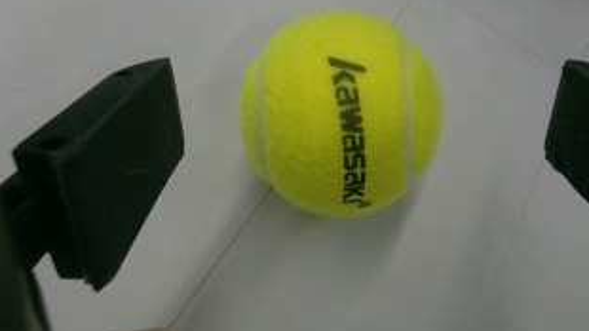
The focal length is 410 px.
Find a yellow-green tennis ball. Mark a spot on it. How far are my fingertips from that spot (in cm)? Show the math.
Where the fingertips would meet: at (356, 96), depth ≈ 10.8 cm
Yellow-green tennis ball: at (342, 99), depth ≈ 10.8 cm
Ahead = object depth − fingertip depth = 10.8 − 10.8 = 0.0 cm
Right of the fingertips ≈ -0.3 cm
Down from the fingertips ≈ 0.1 cm
Straight-line distance = √(ahead² + right² + down²) = √(0.0² + (-0.3)² + 0.1²) = 0.3 cm
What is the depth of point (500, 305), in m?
0.157
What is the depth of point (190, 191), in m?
0.151
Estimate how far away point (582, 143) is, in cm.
8.2
